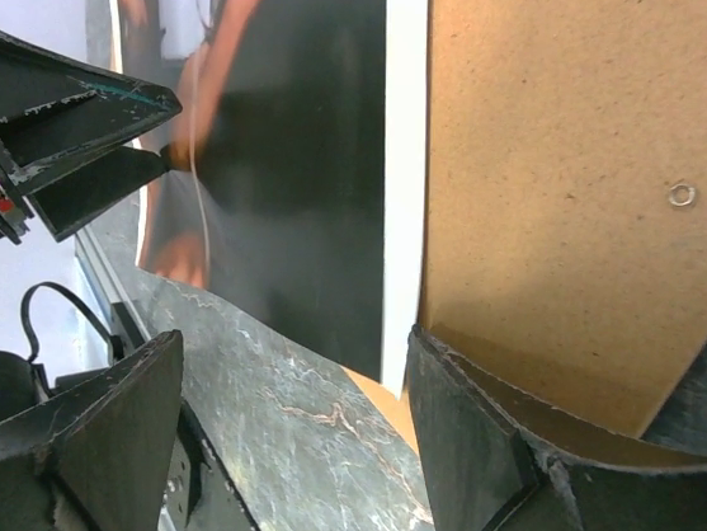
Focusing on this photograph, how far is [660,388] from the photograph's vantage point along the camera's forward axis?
0.349 feet

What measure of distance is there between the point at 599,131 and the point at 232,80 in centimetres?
16.6

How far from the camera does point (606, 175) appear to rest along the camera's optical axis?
11.0 cm

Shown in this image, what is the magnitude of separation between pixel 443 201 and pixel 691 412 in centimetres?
7.0

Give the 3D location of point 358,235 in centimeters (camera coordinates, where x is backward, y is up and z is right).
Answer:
(-17.3, 0.9, 0.1)

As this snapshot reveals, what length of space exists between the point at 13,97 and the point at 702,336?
24.1cm

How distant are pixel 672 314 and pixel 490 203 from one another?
0.146 feet

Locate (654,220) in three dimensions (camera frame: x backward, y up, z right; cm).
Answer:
(-10.4, 0.8, 5.4)

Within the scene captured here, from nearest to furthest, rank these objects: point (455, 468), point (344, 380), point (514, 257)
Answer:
point (455, 468) < point (514, 257) < point (344, 380)

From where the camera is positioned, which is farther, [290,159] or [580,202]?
[290,159]

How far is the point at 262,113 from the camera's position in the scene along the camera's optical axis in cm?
21.5

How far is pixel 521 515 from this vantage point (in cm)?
7.4

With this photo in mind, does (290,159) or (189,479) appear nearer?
(290,159)

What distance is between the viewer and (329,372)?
0.20m

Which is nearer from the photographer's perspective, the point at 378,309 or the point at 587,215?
the point at 587,215

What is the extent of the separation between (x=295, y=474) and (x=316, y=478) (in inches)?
0.74

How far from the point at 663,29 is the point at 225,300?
22.0cm

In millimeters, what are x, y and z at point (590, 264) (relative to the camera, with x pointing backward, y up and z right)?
(-114, 0, 47)

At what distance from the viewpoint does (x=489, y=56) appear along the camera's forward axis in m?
0.13

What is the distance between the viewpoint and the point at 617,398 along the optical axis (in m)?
0.11

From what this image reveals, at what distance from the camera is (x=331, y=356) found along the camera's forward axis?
19.1 cm

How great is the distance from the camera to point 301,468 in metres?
0.23

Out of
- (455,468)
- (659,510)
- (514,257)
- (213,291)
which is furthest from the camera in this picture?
(213,291)
